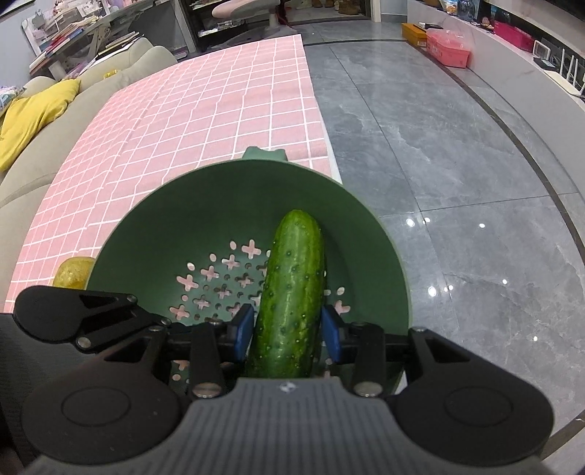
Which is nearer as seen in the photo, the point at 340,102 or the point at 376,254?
the point at 376,254

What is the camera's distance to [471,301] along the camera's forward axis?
0.55 meters

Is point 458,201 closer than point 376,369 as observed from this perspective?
No

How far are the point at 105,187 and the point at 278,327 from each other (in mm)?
373

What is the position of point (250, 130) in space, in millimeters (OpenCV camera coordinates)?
(-52, -156, 346)

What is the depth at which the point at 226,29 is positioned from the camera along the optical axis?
1758mm

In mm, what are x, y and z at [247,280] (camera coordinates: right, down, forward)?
(-33, 28, 219)

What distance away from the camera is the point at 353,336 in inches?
3.91

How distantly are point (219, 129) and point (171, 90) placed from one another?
0.921 feet

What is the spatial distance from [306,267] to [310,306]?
2.2cm

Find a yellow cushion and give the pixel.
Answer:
[33, 109]

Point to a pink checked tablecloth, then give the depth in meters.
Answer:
[205,102], 0.424 meters

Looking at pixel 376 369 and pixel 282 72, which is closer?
pixel 376 369

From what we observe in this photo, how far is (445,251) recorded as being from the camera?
0.63 meters

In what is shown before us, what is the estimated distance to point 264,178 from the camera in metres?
0.19

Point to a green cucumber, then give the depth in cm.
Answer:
(292,292), 13.9 cm

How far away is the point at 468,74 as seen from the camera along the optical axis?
3.619ft

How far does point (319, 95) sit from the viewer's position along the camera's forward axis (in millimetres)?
1099

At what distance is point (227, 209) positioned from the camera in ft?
0.68

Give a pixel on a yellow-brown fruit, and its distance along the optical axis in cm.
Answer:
(73, 275), 19.9 cm

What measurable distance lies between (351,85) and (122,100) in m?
1.00
